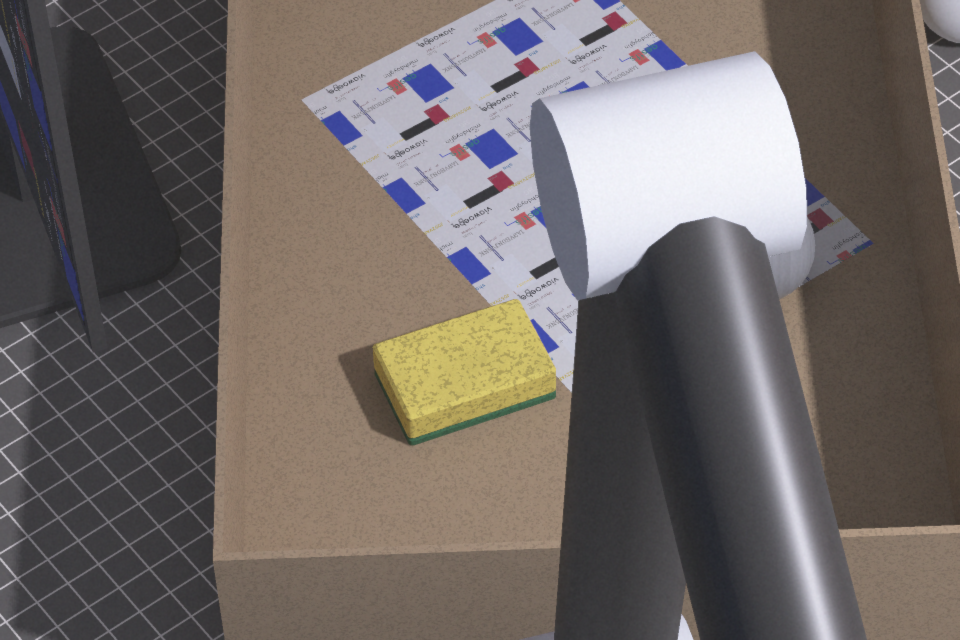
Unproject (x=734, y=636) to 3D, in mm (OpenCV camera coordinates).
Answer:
(87, 109, 1055)

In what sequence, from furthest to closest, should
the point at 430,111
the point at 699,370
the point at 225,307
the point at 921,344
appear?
the point at 430,111 → the point at 921,344 → the point at 225,307 → the point at 699,370

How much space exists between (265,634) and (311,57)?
0.464 meters

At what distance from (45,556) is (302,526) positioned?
142mm

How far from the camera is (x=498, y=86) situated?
1.900 m

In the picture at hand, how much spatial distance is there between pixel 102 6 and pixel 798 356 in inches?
20.25

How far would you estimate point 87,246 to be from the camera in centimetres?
152.2

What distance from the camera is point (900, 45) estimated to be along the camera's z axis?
5.991ft

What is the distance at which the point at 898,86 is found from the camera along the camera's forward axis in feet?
6.039

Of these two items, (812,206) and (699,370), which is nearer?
(699,370)

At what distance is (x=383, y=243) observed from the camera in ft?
5.976

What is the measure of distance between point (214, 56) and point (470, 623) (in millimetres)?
493

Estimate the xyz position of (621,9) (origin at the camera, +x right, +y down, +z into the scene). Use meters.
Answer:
(0.089, -0.196, 1.940)

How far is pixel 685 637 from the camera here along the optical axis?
4.747 feet

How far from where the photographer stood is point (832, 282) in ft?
5.892

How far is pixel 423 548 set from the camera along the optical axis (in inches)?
60.61

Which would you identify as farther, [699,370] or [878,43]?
[878,43]

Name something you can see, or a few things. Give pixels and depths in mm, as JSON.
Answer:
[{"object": "sponge", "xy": [464, 371], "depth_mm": 1724}]
